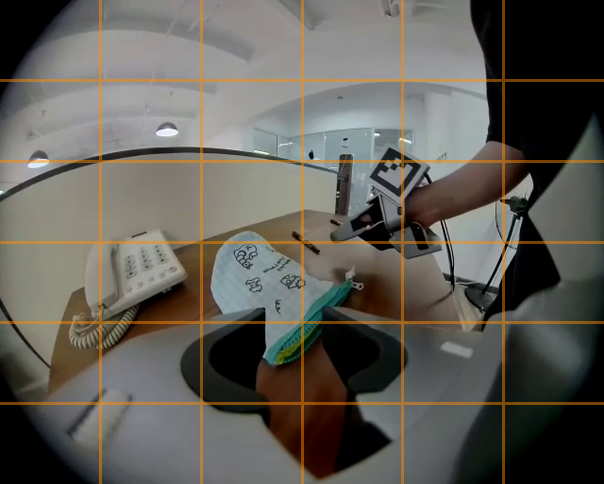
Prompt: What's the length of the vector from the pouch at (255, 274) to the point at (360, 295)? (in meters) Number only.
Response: 0.157

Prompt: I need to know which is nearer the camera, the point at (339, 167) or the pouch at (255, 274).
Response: pouch at (255, 274)

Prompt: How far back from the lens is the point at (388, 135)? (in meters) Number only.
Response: 2.555

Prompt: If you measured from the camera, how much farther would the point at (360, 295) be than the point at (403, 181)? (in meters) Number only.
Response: 0.049

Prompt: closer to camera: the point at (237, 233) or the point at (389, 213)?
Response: point at (389, 213)

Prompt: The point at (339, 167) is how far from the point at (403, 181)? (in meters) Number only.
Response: 1.734

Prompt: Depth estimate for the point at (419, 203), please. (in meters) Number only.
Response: 0.163

